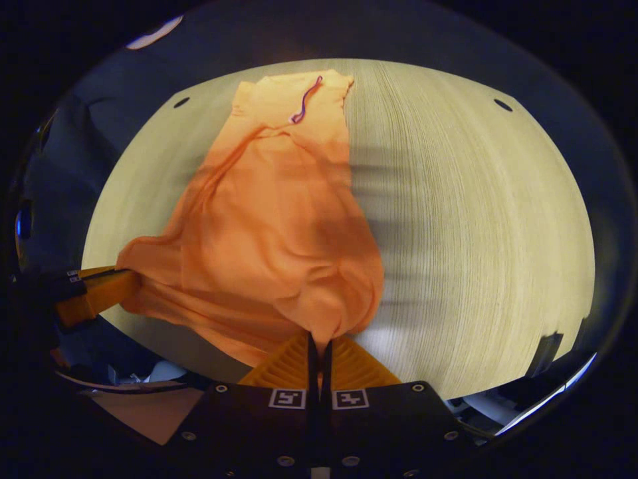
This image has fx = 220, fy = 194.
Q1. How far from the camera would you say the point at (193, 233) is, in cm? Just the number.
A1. 22.8

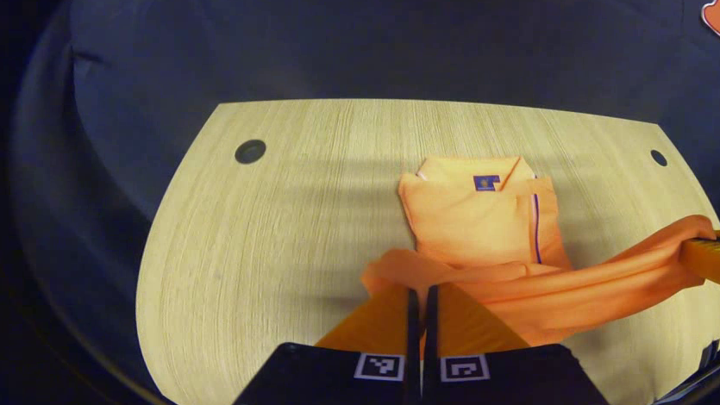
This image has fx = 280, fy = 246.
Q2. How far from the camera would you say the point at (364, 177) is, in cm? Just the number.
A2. 40.6

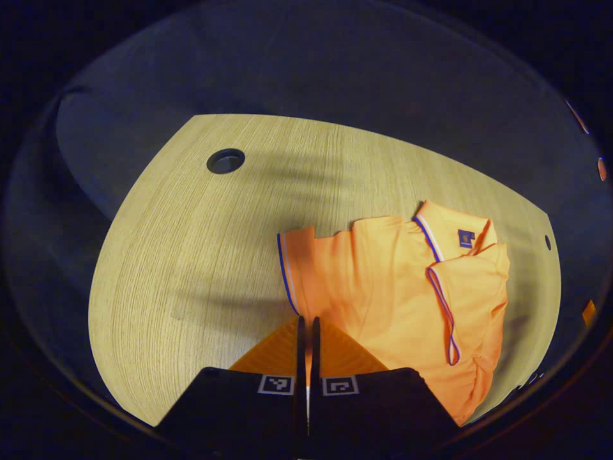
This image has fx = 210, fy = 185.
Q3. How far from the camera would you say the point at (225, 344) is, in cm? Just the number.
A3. 17.5

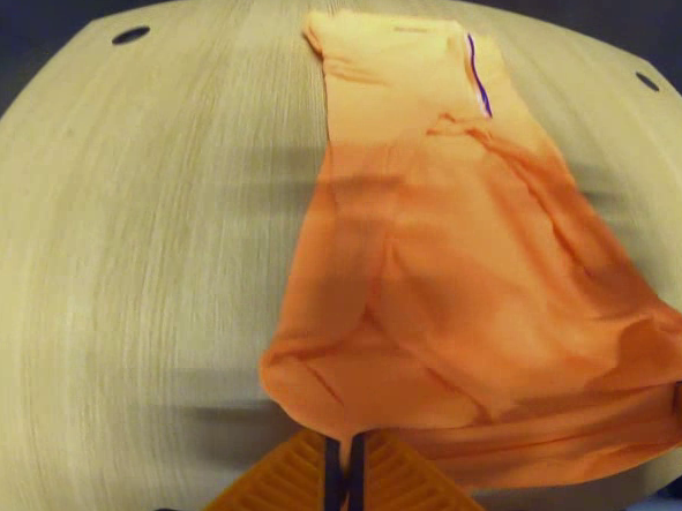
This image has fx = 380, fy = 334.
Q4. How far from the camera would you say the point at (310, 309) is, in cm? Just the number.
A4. 19.9

